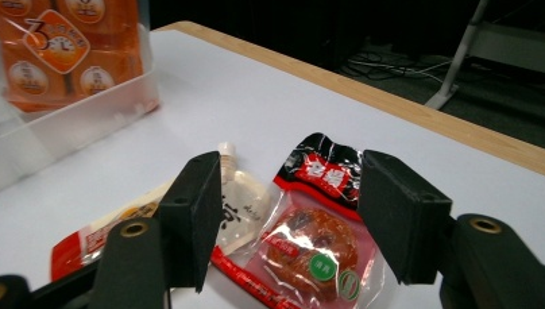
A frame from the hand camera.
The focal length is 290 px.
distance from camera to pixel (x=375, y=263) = 8.1 in.
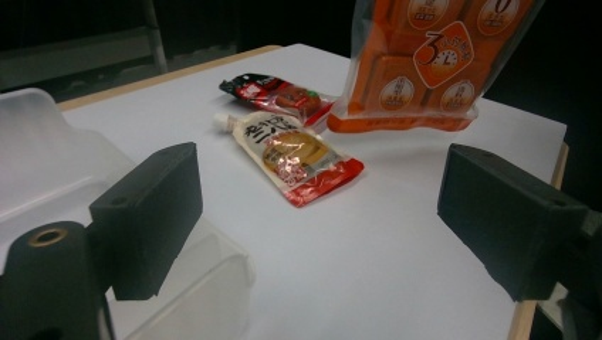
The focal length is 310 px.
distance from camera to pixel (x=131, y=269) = 2.8 in.
